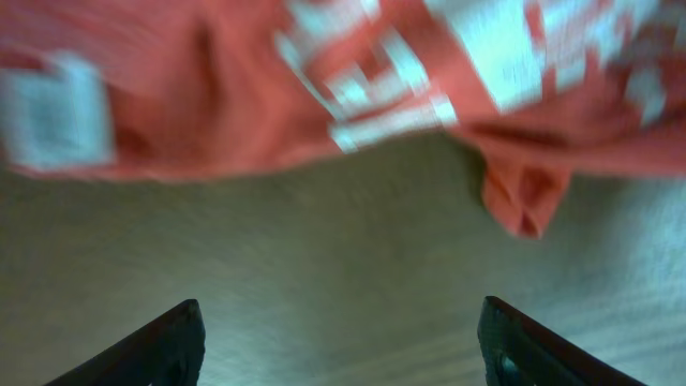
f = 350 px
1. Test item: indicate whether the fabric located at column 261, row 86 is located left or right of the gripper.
That's left.
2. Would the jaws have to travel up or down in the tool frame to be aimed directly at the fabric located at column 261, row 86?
It's up in the gripper's frame.
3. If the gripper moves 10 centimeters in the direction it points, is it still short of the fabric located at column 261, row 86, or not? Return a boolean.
false
